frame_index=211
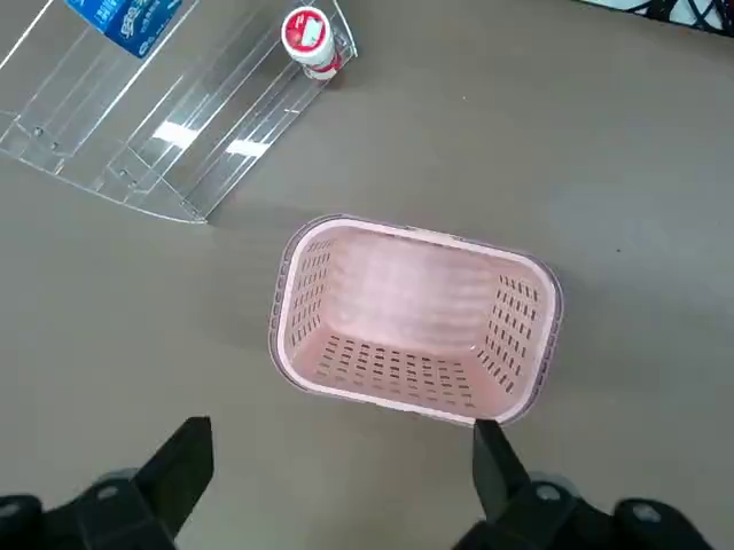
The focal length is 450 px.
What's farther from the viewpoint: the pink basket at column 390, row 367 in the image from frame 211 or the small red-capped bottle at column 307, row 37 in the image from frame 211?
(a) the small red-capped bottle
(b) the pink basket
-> (b) the pink basket
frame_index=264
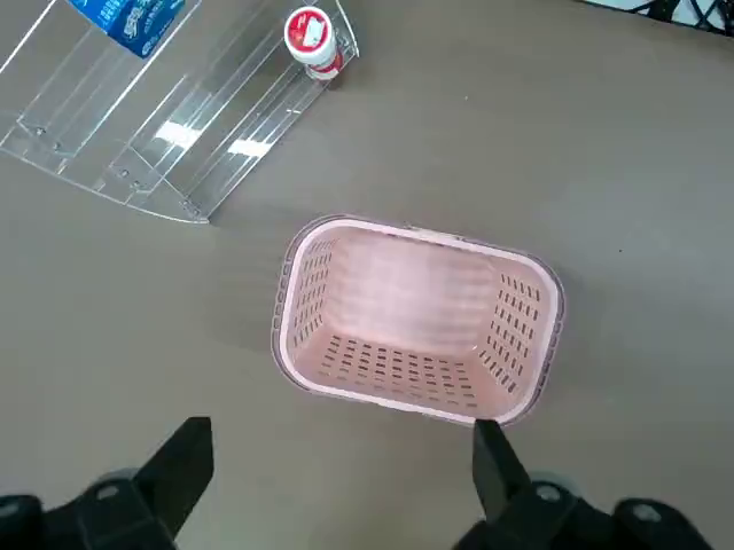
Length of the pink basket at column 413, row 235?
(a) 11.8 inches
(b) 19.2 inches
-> (a) 11.8 inches
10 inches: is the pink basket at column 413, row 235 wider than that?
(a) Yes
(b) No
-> (b) No
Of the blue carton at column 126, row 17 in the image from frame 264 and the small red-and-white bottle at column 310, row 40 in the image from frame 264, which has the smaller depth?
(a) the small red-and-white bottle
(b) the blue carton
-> (b) the blue carton
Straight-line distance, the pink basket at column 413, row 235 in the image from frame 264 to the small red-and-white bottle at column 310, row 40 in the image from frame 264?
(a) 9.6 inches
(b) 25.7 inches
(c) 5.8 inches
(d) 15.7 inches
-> (a) 9.6 inches
